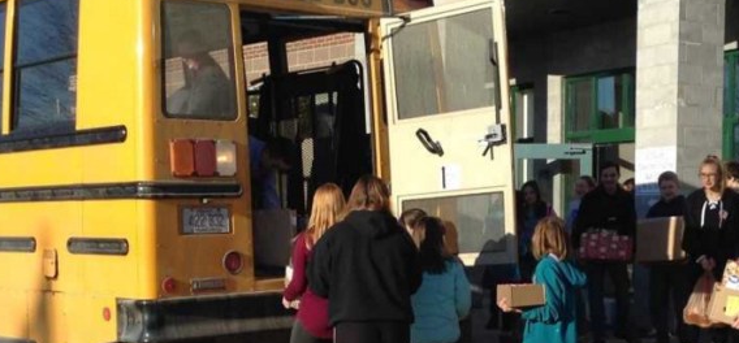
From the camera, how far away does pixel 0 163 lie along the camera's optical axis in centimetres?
857

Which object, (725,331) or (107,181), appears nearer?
(107,181)

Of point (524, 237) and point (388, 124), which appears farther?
point (524, 237)

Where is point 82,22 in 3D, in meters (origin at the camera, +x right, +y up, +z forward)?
(-1.85, 0.96, 7.82)

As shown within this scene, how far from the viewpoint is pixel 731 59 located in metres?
13.7

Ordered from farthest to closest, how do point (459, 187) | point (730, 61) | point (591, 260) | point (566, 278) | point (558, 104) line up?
point (558, 104) → point (730, 61) → point (591, 260) → point (459, 187) → point (566, 278)

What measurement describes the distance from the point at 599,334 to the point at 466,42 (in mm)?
3722

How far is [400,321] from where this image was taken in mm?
6409

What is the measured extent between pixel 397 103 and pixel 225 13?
4.89ft

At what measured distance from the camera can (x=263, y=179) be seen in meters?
8.70

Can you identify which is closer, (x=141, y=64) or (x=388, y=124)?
(x=141, y=64)

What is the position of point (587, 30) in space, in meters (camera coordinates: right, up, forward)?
(2.92, 1.89, 15.72)

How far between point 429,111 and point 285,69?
7.20 ft

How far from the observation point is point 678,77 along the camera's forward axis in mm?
11680

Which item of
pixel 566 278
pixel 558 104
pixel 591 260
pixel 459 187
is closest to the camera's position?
pixel 566 278

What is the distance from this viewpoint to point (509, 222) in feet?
26.1

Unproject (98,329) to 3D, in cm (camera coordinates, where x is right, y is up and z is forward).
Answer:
(-172, -101, 760)

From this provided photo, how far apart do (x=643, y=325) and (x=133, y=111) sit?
6924 mm

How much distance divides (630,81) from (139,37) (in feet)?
29.7

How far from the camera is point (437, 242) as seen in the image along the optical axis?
6.89m

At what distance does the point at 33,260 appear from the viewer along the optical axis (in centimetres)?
819

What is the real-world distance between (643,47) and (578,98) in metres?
3.96

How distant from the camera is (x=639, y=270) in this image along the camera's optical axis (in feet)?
40.4
